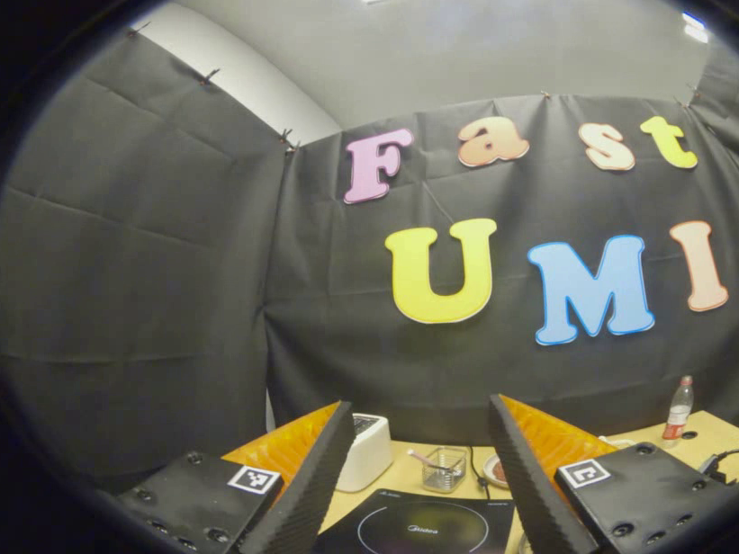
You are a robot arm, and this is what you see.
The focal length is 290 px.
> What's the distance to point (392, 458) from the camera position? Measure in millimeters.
Approximately 653 mm.
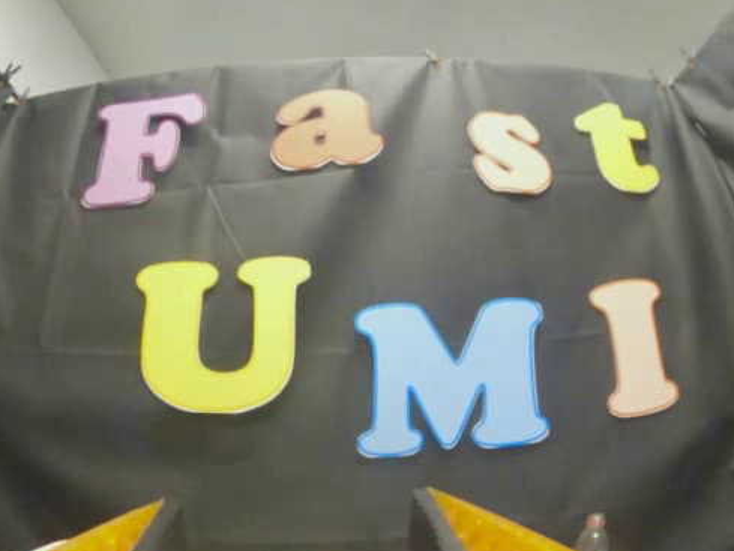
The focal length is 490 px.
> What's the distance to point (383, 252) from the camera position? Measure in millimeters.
Approximately 973 mm.
